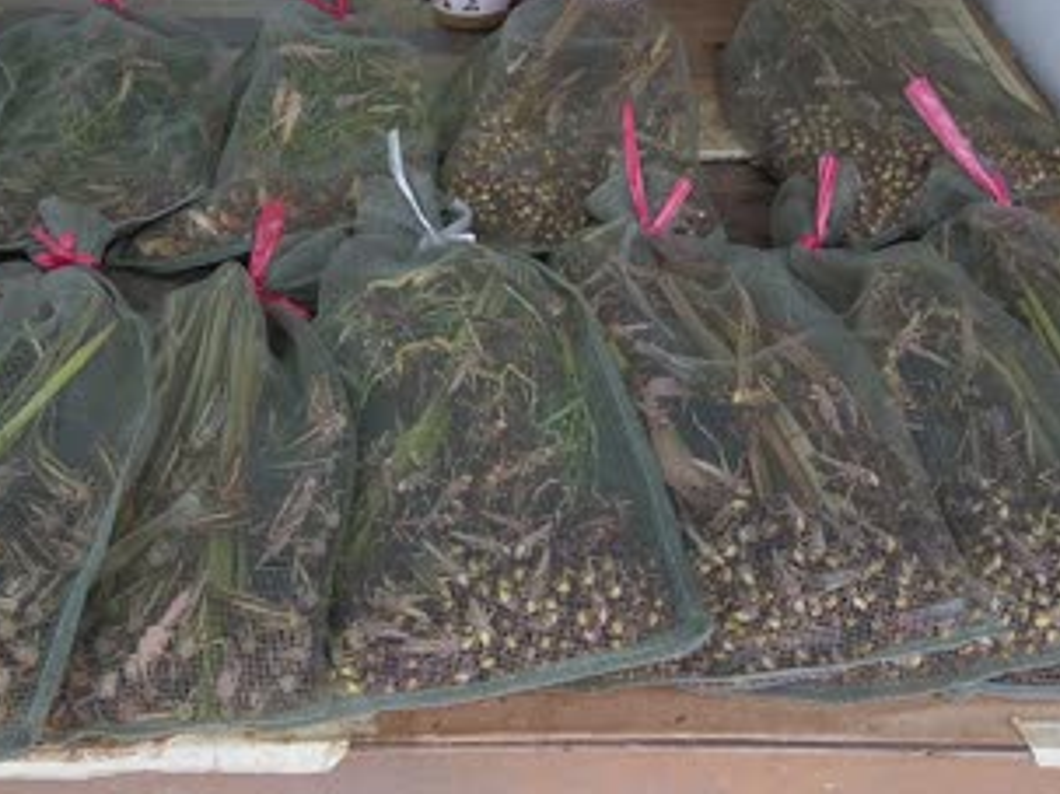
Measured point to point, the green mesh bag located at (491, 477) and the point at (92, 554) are 0.248 m apart.
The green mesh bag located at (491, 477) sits 1.102 m from the camera.
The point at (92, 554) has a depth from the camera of 1.045 m.
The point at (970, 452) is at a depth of 1.141 m.
